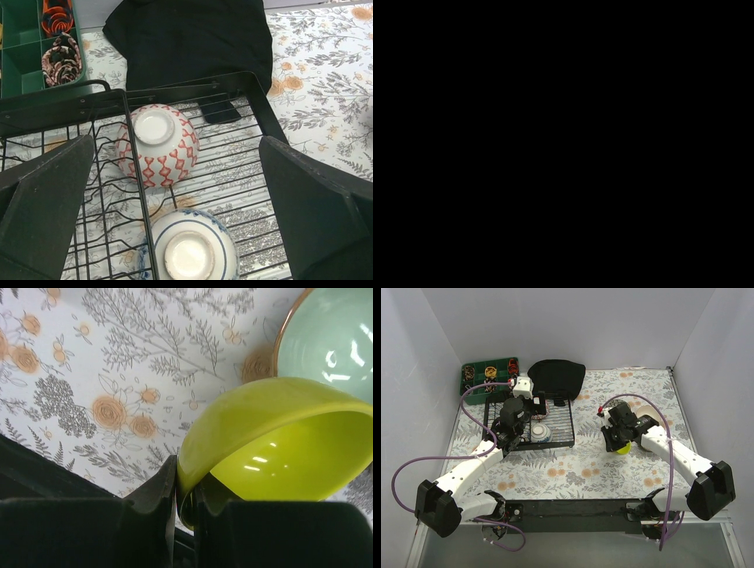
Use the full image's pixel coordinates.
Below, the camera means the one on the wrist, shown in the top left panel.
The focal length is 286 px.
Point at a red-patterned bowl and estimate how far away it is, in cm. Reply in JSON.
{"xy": [158, 146], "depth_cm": 34.2}
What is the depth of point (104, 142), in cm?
42.7
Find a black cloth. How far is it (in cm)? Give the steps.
Position in the image: (191, 26)
Edge pixels: (106, 35), (271, 39)
Size in the image = sqrt((271 - 106)^2 + (39 - 35)^2) = 165 px
Physical size ≈ 30.3 cm
Distance = focal length * physical size / size in the image = 286 * 30.3 / 165 = 52.5 cm
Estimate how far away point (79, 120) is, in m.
0.41
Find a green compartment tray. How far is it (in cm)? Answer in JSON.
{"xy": [17, 26], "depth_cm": 52.9}
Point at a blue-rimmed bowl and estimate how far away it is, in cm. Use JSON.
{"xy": [188, 247], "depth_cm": 28.0}
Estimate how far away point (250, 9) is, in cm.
53.1
